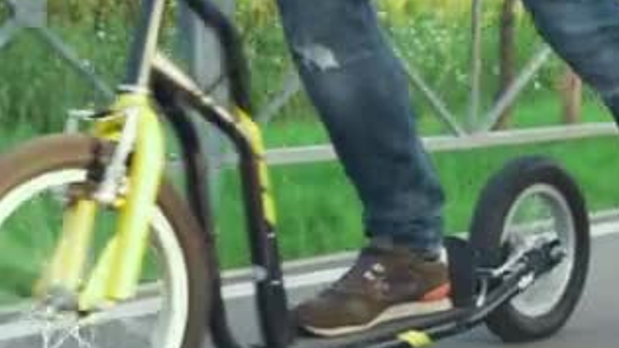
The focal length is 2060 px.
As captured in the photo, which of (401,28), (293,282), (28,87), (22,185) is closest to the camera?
(22,185)

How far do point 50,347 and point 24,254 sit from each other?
0.20m

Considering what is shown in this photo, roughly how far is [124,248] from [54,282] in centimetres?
13

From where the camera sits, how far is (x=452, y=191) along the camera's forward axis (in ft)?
22.3

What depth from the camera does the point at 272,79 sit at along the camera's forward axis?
6.96 meters

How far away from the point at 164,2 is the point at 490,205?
1.19 meters

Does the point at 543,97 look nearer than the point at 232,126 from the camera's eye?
No

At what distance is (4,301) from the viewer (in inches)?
131

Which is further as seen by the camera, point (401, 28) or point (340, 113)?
point (401, 28)

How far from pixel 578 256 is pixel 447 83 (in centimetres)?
309

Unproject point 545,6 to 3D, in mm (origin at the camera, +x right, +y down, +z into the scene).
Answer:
(458, -325, 3994)

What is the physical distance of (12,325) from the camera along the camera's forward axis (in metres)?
3.38

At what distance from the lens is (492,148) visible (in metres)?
7.39

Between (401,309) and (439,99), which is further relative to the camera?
(439,99)

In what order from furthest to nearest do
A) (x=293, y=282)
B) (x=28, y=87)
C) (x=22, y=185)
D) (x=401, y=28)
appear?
(x=401, y=28) → (x=28, y=87) → (x=293, y=282) → (x=22, y=185)

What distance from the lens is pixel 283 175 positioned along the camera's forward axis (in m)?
6.54

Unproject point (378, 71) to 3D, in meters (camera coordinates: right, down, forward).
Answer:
(0.13, -0.19, 3.91)

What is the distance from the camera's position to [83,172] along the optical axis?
10.8 ft

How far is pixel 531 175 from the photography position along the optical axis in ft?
14.7

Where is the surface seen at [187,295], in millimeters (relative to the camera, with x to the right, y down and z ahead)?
(-205, 205, 3460)

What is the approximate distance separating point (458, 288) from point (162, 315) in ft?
2.83

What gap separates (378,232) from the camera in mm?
4032

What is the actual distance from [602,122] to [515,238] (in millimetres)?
3392
